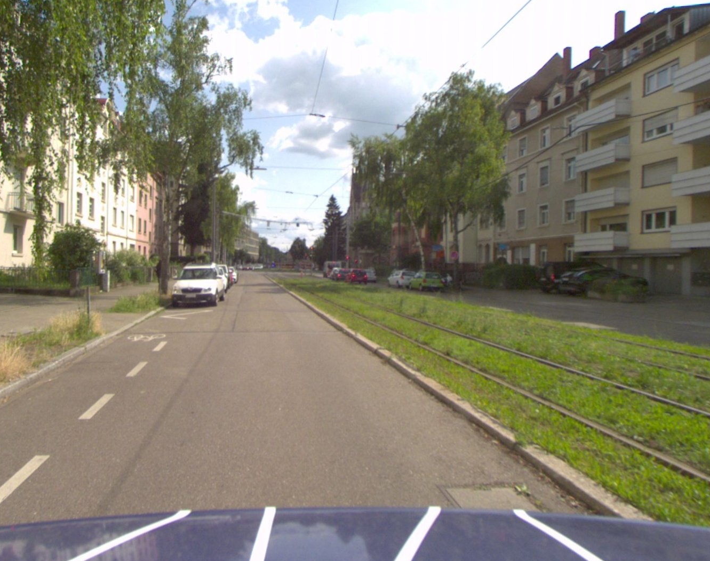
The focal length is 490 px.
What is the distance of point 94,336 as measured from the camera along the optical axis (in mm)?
9335

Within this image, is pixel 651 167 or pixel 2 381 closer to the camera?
pixel 2 381

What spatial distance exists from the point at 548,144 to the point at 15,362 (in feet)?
146

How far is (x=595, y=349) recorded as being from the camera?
10.7 meters

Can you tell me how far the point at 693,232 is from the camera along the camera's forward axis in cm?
2875

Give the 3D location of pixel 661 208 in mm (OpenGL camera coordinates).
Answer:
(17327, 4269, -32135)

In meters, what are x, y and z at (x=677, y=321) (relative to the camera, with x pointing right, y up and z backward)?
(10.79, -1.39, -19.27)

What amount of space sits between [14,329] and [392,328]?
895 cm

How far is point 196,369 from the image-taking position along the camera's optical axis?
7.55 meters

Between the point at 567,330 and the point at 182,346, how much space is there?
9.85 metres

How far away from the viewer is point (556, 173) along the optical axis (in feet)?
137

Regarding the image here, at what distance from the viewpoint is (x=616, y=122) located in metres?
35.3

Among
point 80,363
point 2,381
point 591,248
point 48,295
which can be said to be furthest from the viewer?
point 591,248

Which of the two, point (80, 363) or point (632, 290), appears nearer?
point (80, 363)

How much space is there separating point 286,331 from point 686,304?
21343mm

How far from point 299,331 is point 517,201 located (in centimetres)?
3985

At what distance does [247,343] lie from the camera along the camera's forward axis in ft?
33.0

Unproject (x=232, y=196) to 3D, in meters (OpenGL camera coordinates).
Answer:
(-15.55, 10.24, -57.31)

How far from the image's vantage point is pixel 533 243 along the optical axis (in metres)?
44.7

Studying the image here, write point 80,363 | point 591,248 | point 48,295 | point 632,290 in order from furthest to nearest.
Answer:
point 591,248 > point 632,290 > point 48,295 > point 80,363

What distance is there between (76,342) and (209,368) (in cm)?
355

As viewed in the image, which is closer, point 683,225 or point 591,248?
point 683,225

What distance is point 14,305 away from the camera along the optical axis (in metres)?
14.5
